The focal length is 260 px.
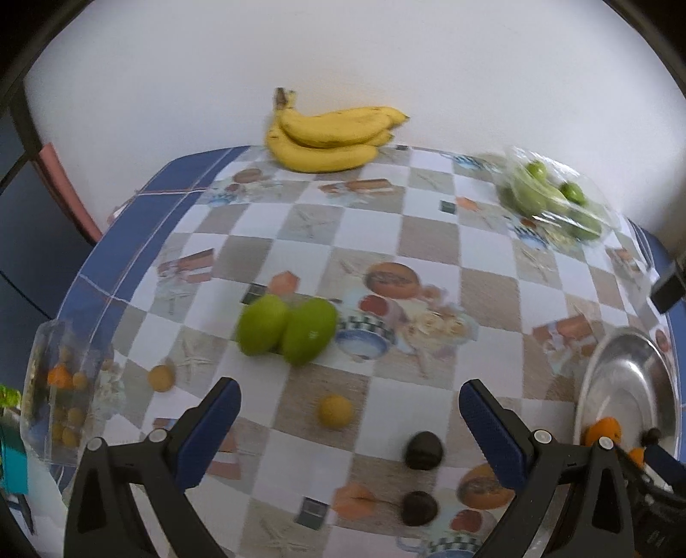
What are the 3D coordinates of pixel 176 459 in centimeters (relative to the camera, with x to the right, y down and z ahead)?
(-5.0, 4.6, 5.5)

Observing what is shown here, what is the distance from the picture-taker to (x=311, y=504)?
0.15 metres

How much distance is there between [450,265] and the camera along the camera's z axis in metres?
0.25

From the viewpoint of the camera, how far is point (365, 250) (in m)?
0.27

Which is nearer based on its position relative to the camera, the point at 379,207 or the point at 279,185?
the point at 379,207

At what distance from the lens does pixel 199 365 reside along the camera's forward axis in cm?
21.5

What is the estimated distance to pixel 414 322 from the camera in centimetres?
22.3

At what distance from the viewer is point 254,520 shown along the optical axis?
143 millimetres

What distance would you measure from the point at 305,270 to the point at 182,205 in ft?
0.92

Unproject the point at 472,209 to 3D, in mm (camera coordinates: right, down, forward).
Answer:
(158, -117, 292)

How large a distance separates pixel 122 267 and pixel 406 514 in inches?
18.40

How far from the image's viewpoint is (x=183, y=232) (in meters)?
0.31

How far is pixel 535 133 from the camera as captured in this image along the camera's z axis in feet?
0.94

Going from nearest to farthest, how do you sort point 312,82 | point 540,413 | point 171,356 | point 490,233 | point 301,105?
point 540,413 → point 171,356 → point 490,233 → point 312,82 → point 301,105

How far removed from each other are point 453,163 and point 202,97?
50.7cm

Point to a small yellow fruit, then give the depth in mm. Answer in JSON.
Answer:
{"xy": [335, 410], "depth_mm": 171}

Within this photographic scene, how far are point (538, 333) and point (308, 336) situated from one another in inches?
8.40

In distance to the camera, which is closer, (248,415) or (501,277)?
(248,415)
